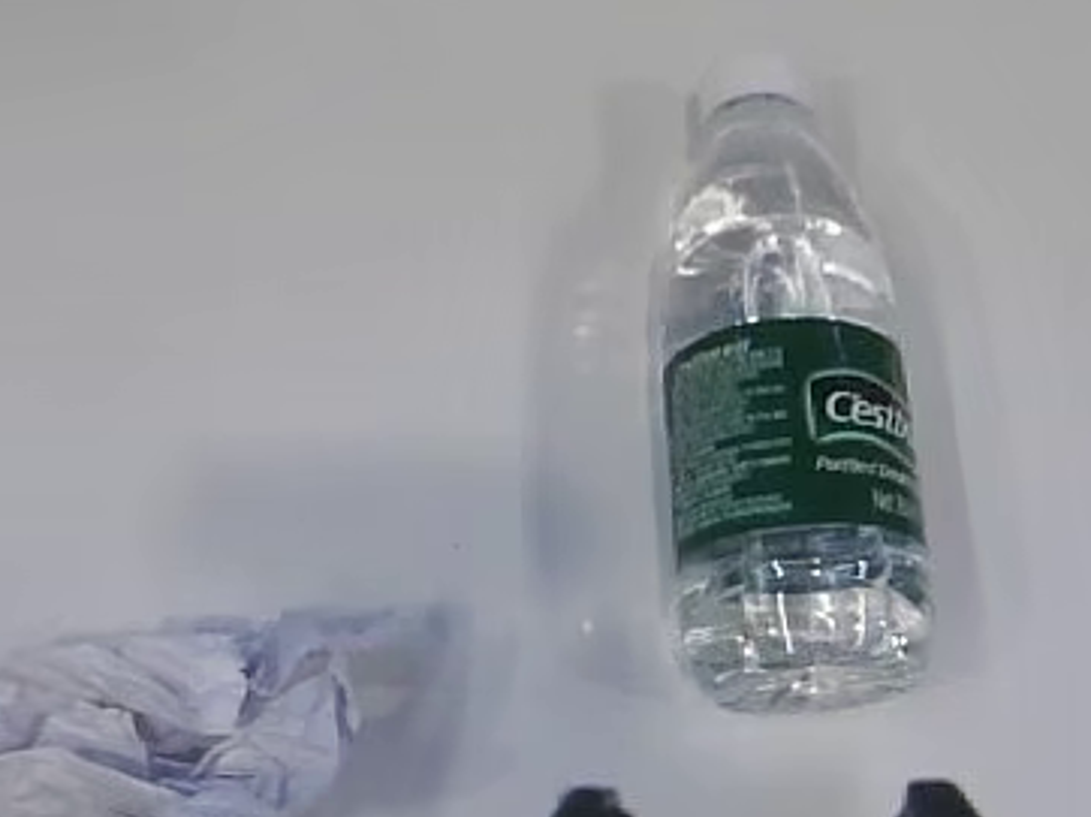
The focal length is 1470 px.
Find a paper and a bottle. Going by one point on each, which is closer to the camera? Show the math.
Paper: at (116, 785), depth ≈ 30.4 cm
Bottle: at (785, 393), depth ≈ 34.1 cm
Comparison: 30.4 < 34.1
Closer: paper
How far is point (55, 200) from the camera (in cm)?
41.5
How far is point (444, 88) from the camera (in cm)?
43.7
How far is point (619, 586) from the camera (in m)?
0.381
